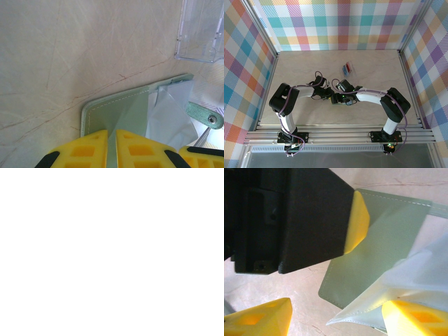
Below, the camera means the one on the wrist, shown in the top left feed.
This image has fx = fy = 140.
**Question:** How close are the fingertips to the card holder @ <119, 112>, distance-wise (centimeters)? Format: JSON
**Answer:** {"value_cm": 1.7}

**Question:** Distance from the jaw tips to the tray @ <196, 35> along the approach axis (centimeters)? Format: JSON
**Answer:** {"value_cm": 7.5}

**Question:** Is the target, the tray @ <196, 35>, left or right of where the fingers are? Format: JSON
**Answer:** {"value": "right"}

